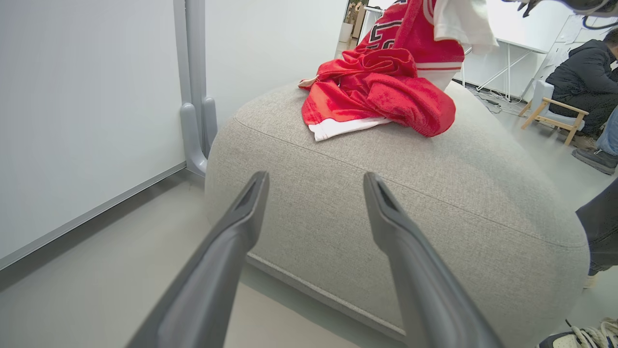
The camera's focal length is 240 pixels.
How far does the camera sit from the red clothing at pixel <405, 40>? I'd say 13.7 in.
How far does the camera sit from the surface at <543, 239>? I'd say 10.1 in.
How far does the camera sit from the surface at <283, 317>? I'd say 17.1 in.
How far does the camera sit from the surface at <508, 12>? I'd say 108.6 in.
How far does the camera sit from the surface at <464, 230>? I'd say 10.5 in.
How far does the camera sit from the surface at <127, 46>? I'd say 15.8 in.
